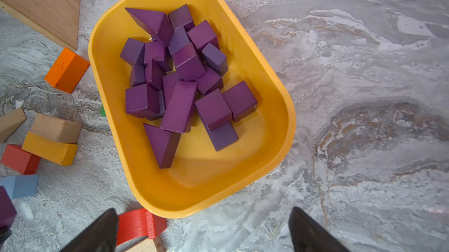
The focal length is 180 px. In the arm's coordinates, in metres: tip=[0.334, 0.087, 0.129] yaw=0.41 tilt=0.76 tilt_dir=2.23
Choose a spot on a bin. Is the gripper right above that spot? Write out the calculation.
Bin: at (207, 181)
Going straight down, the gripper lands at: (215, 202)
Gap right in the picture ≈ -0.019 m
Gap up in the picture ≈ 0.013 m
Picture right, in the arm's axes = (cos(yaw), sin(yaw)) = (cos(0.41), sin(0.41)) = (0.917, 0.399)
Picture up, in the arm's axes = (-sin(yaw), cos(yaw)) = (-0.399, 0.917)
Move = gap right × picture right + gap up × picture up = -0.019 × (0.917, 0.399) + 0.013 × (-0.399, 0.917) = (-0.023, 0.004) m
Target = tip + move = (0.334, 0.087) + (-0.023, 0.004) = (0.311, 0.091) m
Length of the move = √((-0.023)² + 0.004²) = 0.023 m
Lined up (within 0.02 m)? 0.023 ≥ 0.02, so no
